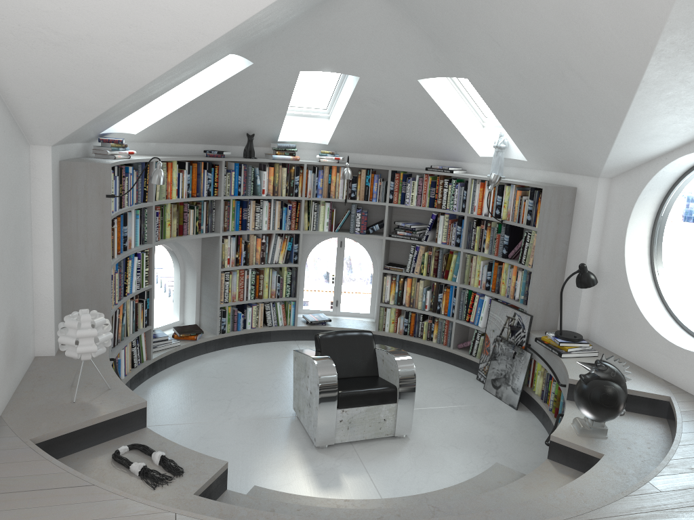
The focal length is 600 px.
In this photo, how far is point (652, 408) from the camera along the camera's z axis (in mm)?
4387

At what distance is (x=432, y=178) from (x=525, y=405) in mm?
2507

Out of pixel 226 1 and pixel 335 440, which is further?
pixel 335 440

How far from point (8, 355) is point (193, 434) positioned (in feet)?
5.36

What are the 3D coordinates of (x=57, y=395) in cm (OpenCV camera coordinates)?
(-177, 94, 368)

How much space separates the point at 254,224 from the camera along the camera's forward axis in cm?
653

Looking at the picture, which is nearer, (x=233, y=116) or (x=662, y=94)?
(x=662, y=94)

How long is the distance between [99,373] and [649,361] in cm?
411

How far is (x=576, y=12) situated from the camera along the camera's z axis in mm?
3236

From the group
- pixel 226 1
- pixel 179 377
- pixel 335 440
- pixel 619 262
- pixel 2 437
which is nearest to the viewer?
pixel 226 1

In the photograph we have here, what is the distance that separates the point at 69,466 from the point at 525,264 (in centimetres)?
412

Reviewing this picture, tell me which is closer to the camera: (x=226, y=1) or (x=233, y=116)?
(x=226, y=1)

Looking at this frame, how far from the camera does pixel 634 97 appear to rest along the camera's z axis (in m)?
3.64

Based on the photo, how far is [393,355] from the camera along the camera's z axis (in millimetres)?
4861

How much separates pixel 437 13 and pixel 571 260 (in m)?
2.62

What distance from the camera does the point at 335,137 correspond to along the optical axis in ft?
21.8

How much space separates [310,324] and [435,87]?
3023 millimetres

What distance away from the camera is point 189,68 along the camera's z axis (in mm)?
3740

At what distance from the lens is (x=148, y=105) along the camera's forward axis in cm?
530

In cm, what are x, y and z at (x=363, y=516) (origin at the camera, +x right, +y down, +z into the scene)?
(9, 150, 328)

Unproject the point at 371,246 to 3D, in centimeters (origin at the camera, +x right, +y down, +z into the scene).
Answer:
(28, 6, 711)

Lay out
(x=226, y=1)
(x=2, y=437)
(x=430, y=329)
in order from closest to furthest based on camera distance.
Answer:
1. (x=226, y=1)
2. (x=2, y=437)
3. (x=430, y=329)

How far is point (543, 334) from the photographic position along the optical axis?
18.2ft
